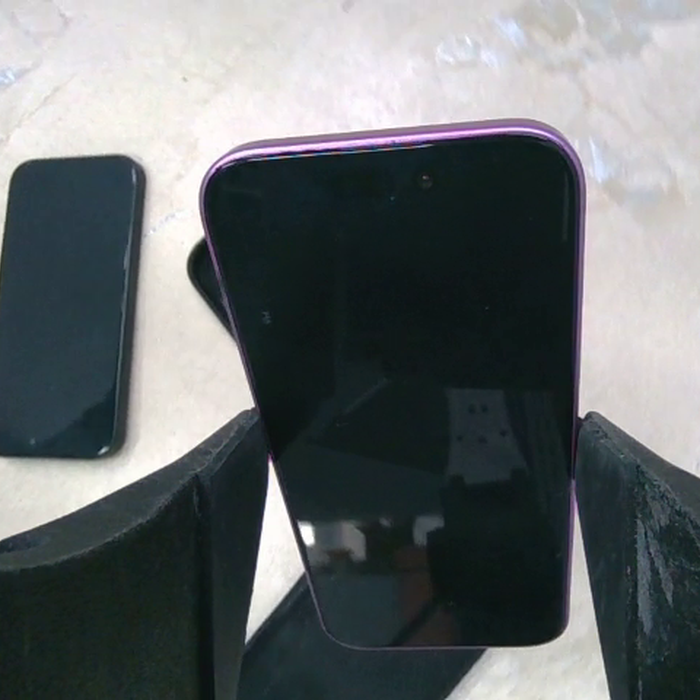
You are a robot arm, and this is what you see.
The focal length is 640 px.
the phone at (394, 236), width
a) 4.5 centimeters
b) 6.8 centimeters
b)

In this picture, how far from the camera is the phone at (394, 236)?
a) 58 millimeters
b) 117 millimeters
b)

